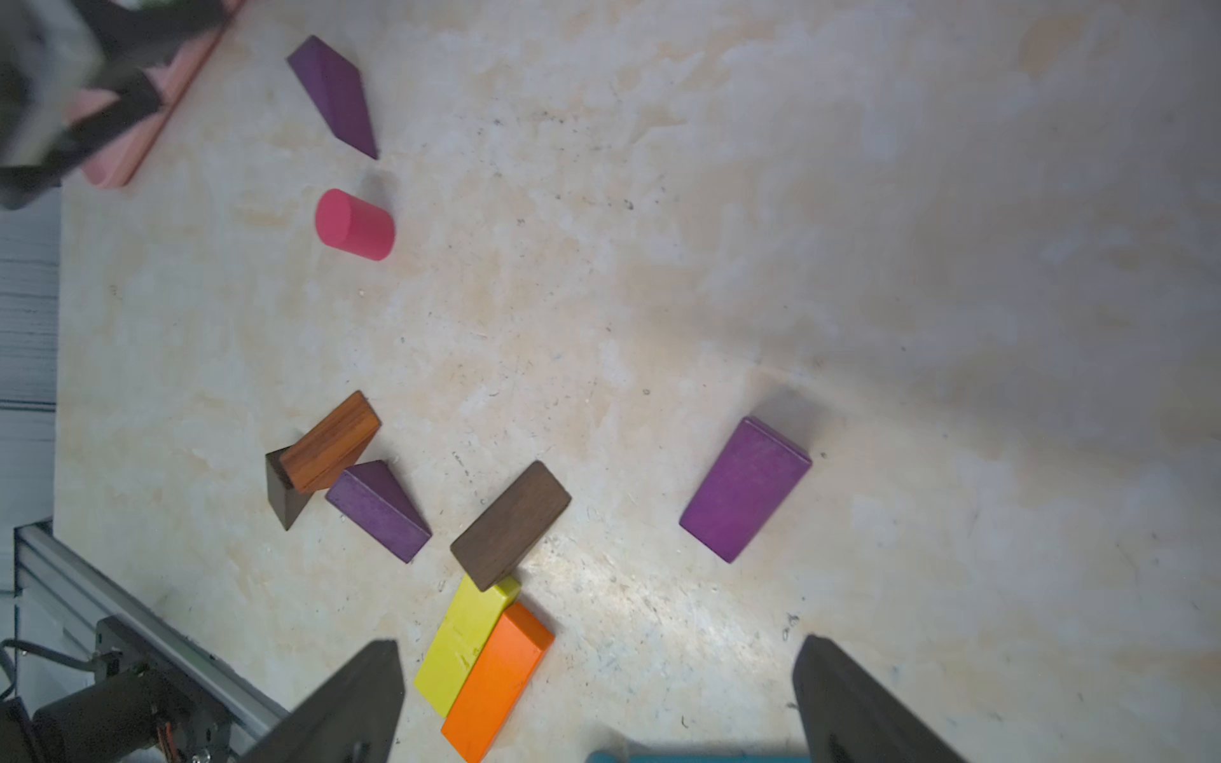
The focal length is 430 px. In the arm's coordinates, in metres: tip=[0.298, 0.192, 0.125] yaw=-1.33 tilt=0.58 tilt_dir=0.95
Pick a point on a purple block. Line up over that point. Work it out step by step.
Purple block: at (745, 489)
Going straight down, the gripper lands at: (697, 517)
Error right in the image ≈ 0.020 m
Error up in the image ≈ 0.016 m
Image right, in the arm's axes = (cos(yaw), sin(yaw)) = (cos(-1.33), sin(-1.33)) = (0.238, -0.971)
Image up, in the arm's axes = (-sin(yaw), cos(yaw)) = (0.971, 0.238)
Move = error right · image right + error up · image up = 0.020 · (0.238, -0.971) + 0.016 · (0.971, 0.238) = (0.020, -0.016) m
New position = tip + move = (0.298, 0.192) + (0.020, -0.016) = (0.318, 0.176) m
Length of the move = √(0.020² + (-0.016)²) = 0.026 m
Lined up already (within 0.02 m)? 0.026 ≥ 0.02, so no
